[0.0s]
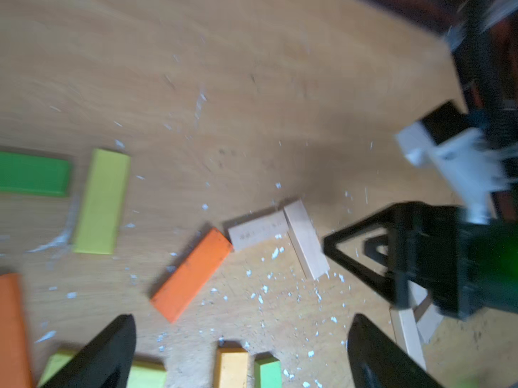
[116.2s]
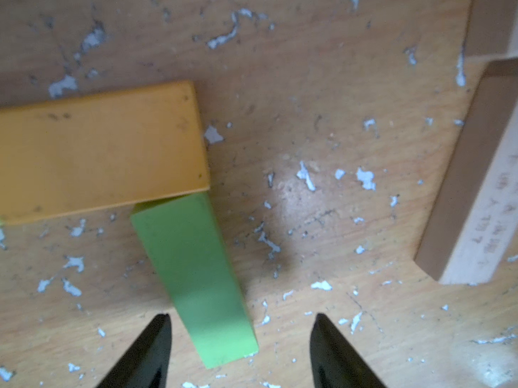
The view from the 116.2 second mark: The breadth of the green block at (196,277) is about 2.5 centimetres.
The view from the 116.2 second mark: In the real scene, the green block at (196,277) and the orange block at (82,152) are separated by 5.2 centimetres, point to point.
